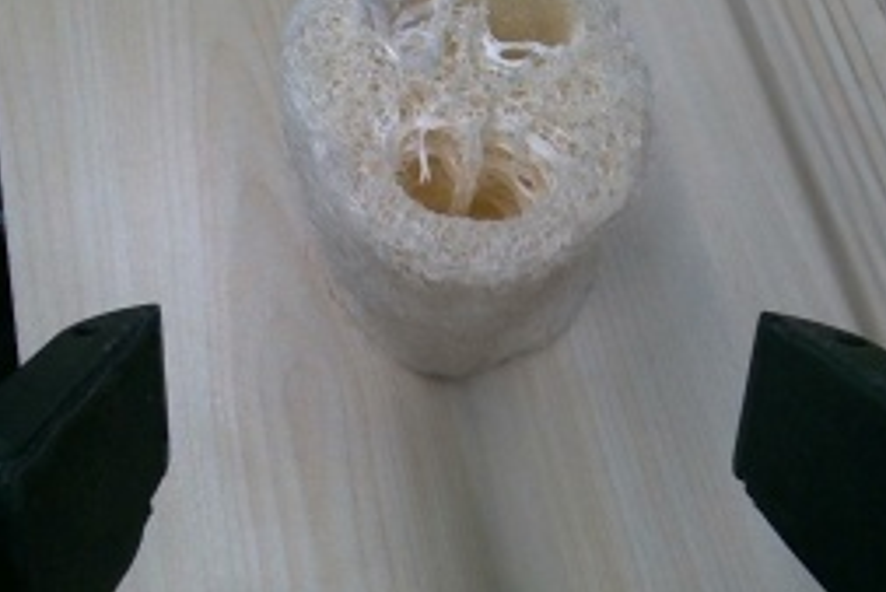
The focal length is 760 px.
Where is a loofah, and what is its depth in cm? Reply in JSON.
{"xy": [467, 92], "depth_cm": 11.7}
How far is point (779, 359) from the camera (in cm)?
9.0
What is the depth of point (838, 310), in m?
0.183
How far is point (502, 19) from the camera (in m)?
0.123
